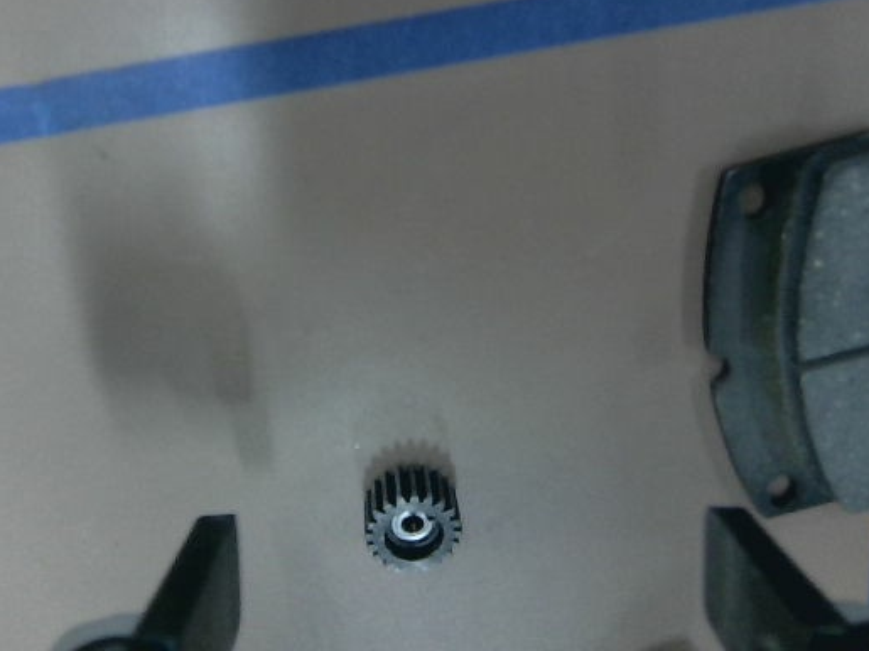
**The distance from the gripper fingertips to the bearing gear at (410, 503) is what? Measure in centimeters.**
1.6 cm.

